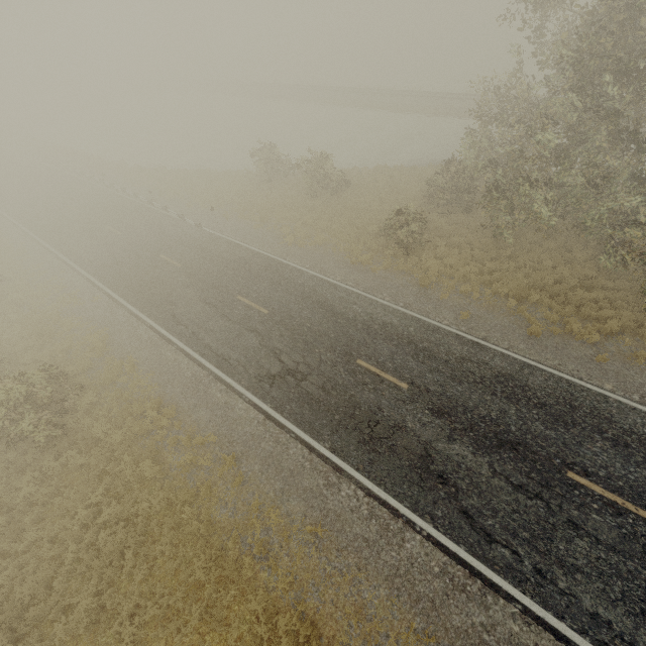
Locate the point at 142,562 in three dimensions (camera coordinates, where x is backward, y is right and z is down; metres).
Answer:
(-9.41, -5.25, 6.99)

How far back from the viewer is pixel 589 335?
12734 millimetres

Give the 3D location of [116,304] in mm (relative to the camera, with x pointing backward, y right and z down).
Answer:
(-17734, -11333, -1025)

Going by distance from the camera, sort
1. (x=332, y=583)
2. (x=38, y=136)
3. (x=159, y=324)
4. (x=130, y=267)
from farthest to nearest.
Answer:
(x=38, y=136)
(x=130, y=267)
(x=159, y=324)
(x=332, y=583)

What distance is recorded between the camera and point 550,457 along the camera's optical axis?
980cm

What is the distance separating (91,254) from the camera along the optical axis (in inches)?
841

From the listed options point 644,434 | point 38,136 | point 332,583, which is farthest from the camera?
point 38,136

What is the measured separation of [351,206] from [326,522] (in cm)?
1864

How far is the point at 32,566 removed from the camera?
9.53 metres

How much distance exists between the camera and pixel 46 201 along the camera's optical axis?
93.5 feet

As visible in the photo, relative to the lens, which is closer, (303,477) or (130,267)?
(303,477)

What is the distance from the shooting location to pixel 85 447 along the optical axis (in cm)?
1220

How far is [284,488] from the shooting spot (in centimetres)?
1034

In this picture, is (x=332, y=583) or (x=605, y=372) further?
(x=605, y=372)

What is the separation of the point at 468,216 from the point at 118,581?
22.8m

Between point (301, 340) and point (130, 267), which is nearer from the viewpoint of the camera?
point (301, 340)

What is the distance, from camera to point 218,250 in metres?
20.0

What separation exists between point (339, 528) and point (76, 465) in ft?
31.4

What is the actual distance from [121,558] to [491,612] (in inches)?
400

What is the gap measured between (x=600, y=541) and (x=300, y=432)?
8699 mm

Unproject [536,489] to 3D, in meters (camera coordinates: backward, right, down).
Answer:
(-9.30, 6.14, 4.78)
